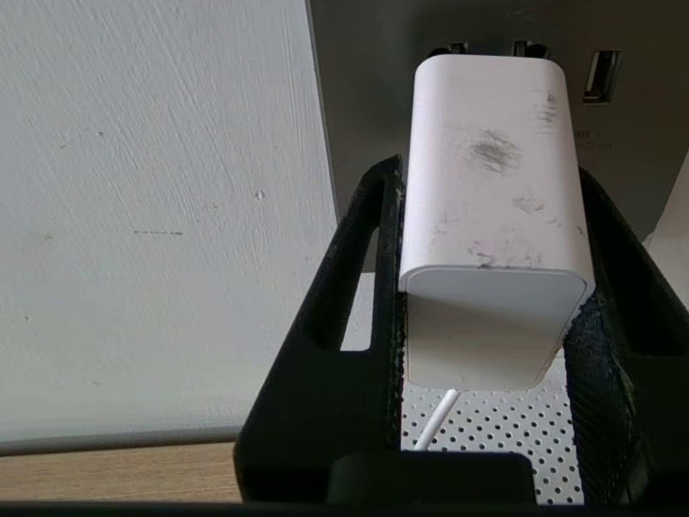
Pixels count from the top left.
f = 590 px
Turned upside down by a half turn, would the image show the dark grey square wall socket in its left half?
yes
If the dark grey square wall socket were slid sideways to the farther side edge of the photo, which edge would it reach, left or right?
left
